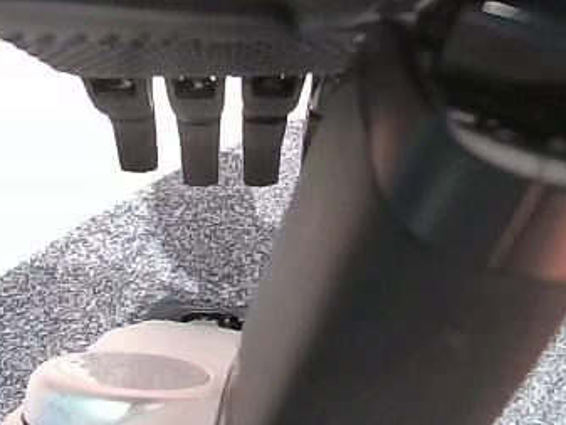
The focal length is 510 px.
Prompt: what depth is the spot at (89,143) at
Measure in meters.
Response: 0.509 m.

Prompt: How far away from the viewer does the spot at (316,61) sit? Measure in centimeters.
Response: 7.2 cm.

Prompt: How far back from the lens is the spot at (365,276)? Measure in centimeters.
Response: 6.3 cm.

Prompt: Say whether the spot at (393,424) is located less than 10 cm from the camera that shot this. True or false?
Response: True.

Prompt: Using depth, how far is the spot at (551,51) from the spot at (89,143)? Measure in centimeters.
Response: 51.5 cm.

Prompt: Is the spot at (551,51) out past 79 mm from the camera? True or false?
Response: False.

